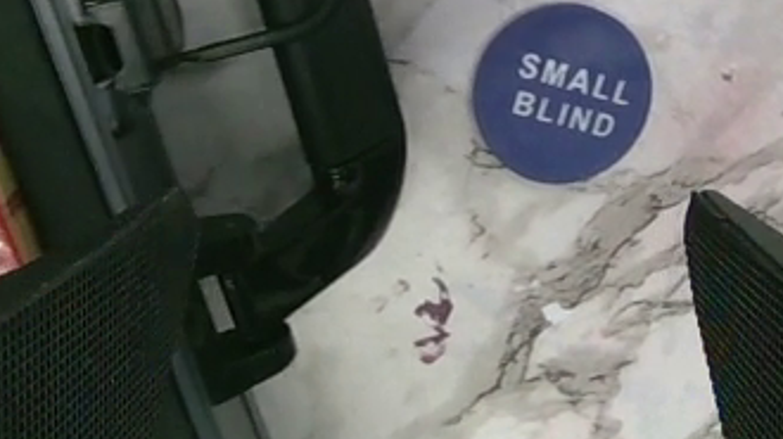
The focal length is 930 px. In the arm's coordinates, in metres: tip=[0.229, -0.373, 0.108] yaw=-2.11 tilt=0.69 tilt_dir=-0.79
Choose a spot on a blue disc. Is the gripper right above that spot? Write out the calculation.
Blue disc: pixel (563, 74)
Where the gripper would land: (390, 105)
Gap right in the image ~ 0.046 m
Gap up in the image ~ 0.003 m
Image right, in the arm's axes = (cos(yaw), sin(yaw)) = (cos(-2.11), sin(-2.11)) = (-0.513, -0.858)
Image up, in the arm's axes = (-sin(yaw), cos(yaw)) = (0.858, -0.513)
Move = gap right * image right + gap up * image up = 0.046 * (-0.513, -0.858) + 0.003 * (0.858, -0.513) = (-0.021, -0.041) m
Target = tip + move = (0.229, -0.373) + (-0.021, -0.041) = (0.208, -0.414) m
Distance to move = sqrt((-0.021)**2 + (-0.041)**2) = 0.046 m
Lined up (within 0.02 m)? 0.046 >= 0.02, so no
